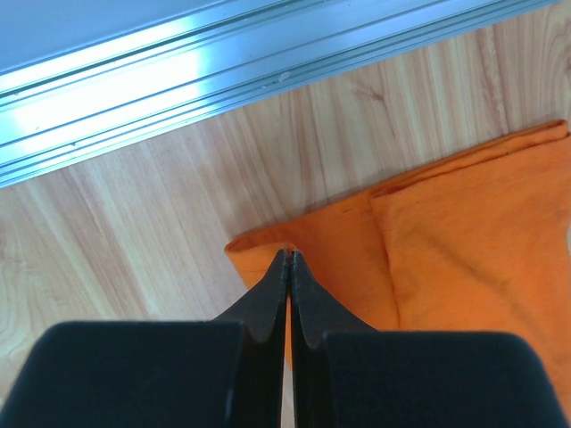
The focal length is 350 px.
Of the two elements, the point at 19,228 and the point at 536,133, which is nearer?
the point at 19,228

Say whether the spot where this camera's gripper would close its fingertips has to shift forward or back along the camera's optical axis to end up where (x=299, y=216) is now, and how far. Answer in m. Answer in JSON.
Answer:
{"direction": "forward", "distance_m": 0.059}

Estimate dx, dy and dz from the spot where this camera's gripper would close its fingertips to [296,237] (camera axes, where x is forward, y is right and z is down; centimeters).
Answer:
(6.0, 0.4, -0.8)

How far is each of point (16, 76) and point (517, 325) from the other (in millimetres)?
357

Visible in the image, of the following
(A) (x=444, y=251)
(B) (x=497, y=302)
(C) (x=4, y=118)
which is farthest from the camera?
(B) (x=497, y=302)

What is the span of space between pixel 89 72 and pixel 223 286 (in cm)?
13.9

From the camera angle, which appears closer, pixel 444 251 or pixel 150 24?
pixel 150 24

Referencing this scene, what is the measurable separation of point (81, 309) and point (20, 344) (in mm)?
42

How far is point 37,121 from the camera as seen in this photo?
0.577 ft

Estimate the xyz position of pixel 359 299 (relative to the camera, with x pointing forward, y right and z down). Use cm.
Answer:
(22.8, 4.4, 5.4)

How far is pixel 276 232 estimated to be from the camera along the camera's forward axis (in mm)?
206

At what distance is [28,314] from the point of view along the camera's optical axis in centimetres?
20.0

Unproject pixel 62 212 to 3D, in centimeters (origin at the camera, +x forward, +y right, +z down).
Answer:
(18.6, -12.4, -0.2)

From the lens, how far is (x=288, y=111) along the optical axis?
189 millimetres

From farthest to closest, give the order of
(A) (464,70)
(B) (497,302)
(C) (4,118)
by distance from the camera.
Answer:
(B) (497,302) > (A) (464,70) > (C) (4,118)

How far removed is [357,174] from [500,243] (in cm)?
11.5

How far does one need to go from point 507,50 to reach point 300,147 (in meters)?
0.13

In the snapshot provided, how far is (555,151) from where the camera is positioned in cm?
21.5

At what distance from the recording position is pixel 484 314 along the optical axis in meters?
0.25

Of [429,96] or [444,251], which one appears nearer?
[429,96]

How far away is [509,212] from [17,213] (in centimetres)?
29.4

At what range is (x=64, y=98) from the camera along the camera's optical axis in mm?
177

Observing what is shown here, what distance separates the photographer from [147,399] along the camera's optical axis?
29 millimetres

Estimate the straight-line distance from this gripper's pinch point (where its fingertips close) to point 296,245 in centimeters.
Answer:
6.1

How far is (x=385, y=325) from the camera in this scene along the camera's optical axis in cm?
23.8

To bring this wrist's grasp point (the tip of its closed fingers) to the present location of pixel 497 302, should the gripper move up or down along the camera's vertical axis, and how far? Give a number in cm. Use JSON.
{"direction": "down", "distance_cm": 4.2}

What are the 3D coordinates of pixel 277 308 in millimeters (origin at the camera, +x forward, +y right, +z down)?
(88, -4, 23)
